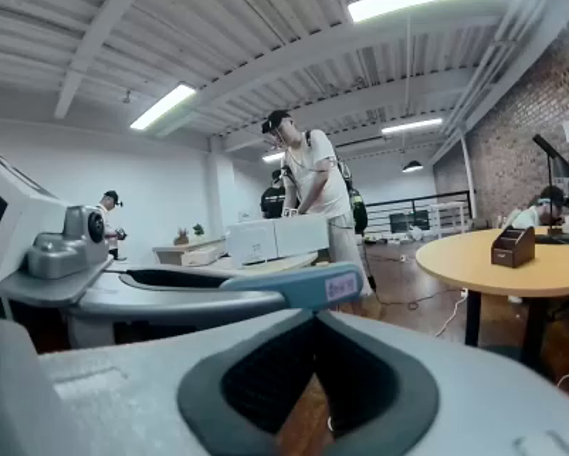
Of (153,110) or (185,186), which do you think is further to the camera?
(185,186)

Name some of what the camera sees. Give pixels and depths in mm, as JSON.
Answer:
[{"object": "knife", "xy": [300, 286], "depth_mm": 132}]

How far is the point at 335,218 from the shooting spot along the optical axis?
1459 mm

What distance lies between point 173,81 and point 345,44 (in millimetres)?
2321

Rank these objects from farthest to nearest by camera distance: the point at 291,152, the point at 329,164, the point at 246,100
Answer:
the point at 246,100 > the point at 291,152 > the point at 329,164

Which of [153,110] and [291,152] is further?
[153,110]

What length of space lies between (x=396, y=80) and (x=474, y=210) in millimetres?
3571

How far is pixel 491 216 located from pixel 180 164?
638.5 cm

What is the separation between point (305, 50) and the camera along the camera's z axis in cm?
189.6

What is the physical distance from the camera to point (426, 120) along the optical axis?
3184mm

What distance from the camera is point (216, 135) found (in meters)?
4.53

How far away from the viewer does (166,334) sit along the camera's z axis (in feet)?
0.27

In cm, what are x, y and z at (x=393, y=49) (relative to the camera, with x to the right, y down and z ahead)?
(137.1, -233.2, 199.1)

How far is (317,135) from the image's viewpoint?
4.664 feet

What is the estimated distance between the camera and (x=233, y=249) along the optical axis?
129.8 cm

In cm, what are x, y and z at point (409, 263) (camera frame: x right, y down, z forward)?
(194.2, 60.0, 302.0)

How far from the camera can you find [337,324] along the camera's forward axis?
3.71 inches

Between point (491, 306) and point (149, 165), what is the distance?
16.537 ft
